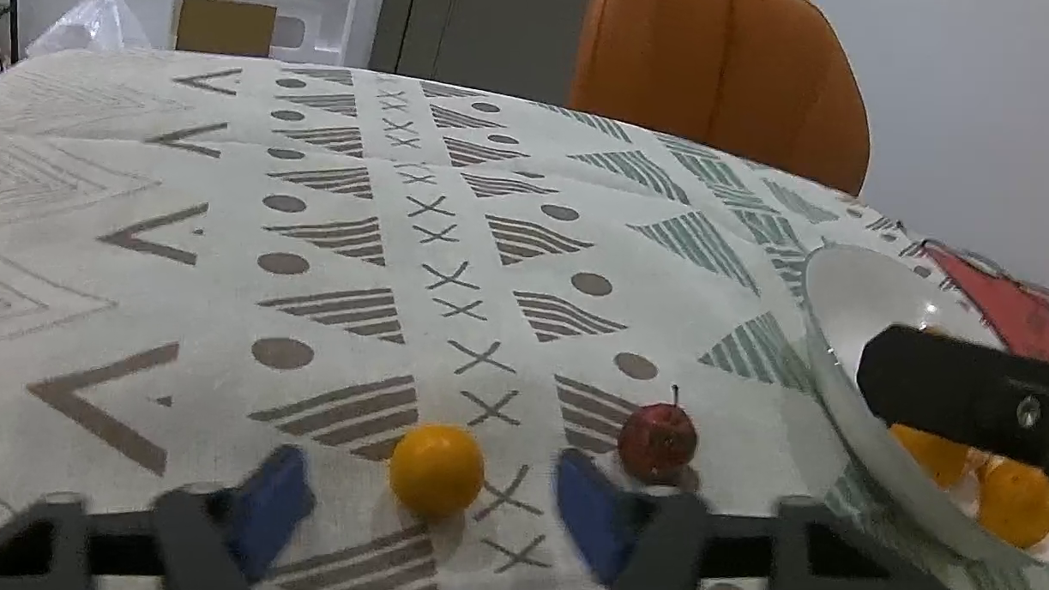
> Is the orange at [437, 469] nearer to the camera than the small red apple at [657, 443], or the other way round? Use a full sentence.
Between the small red apple at [657, 443] and the orange at [437, 469], the lens is nearest to the orange.
> From the orange at [437, 469], how far is the small red apple at [657, 443]? Roughly is fine. Use a full sentence.
From the orange at [437, 469] to the small red apple at [657, 443] it is 7 centimetres.
> Give the depth of the white bowl at [861, 304] relative to the camera. Roughly is fine. Use a full sentence.
In camera coordinates, the white bowl at [861, 304] has a depth of 28 centimetres.
